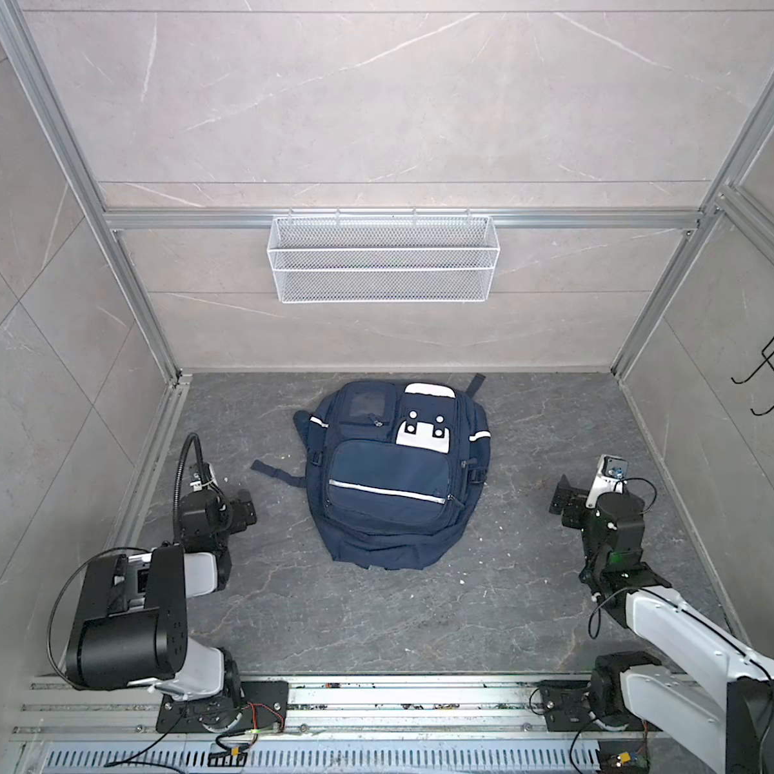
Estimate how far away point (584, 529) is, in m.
0.753
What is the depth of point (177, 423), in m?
1.133
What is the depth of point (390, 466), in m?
0.955
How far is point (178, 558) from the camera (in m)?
0.501
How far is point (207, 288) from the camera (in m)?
1.075
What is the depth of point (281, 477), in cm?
102.0
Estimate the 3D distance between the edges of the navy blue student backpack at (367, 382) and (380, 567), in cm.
42.5
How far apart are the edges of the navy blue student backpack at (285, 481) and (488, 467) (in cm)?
43.6
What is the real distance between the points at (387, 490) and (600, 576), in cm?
39.4
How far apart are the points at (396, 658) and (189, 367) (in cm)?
88.8
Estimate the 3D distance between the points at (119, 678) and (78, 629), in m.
0.061
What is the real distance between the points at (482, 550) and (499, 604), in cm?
10.3
